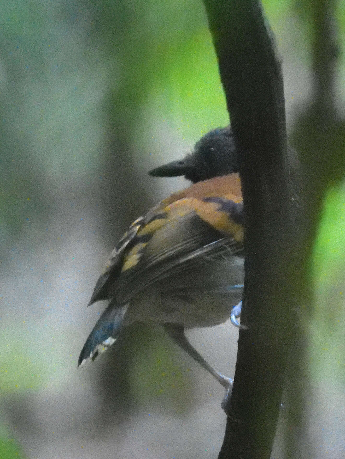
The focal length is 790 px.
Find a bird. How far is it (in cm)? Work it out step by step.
Location: (177, 262)
Edges: (82, 365), (233, 144)
Apparent size = √((233 - 82)² + (365 - 144)²) = 268 px
Physical size ≈ 9.0 cm
Distance from the camera = focal length × physical size / apparent size = 790 × 9.0 / 268 = 26.5 cm
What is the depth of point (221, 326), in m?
0.257
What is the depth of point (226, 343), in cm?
25.3
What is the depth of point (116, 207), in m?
0.256
